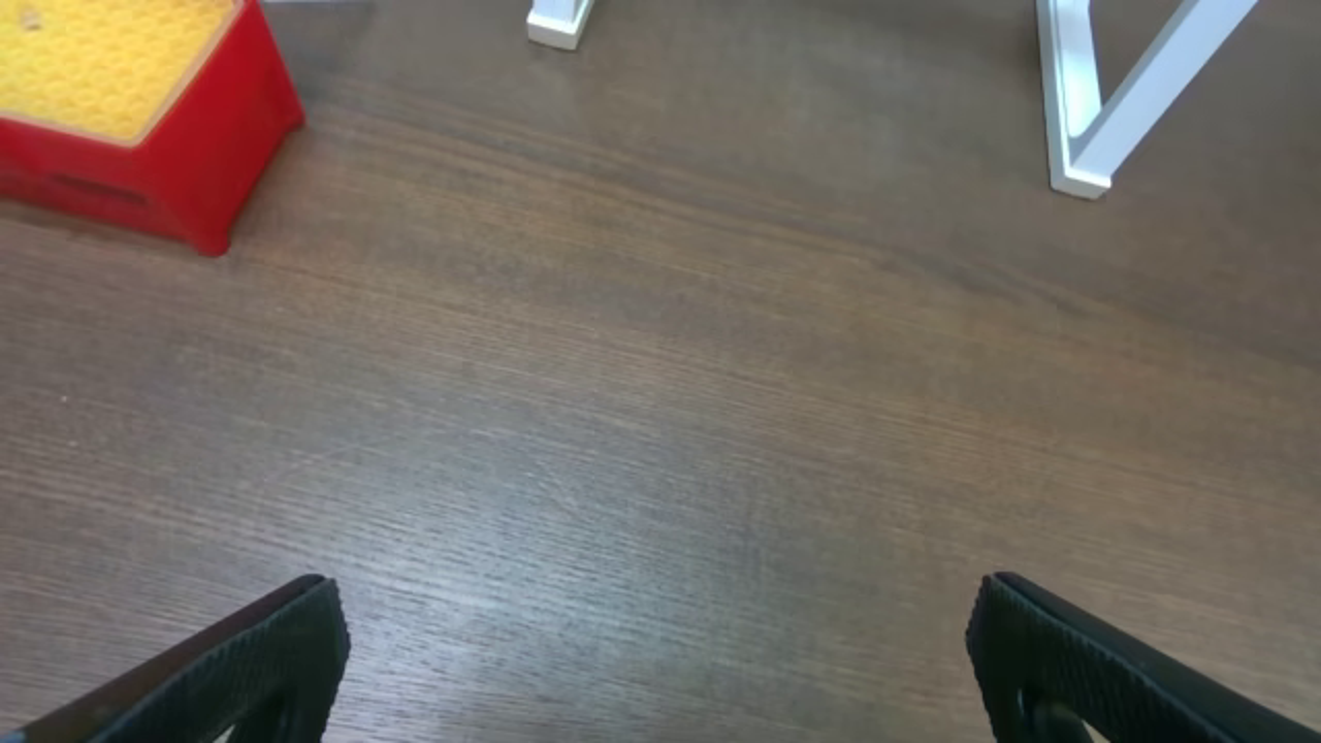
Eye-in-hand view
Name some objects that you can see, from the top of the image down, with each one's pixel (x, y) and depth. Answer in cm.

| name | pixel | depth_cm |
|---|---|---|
| white metal stand | [1088, 141] | 33.8 |
| red box | [188, 178] | 24.2 |

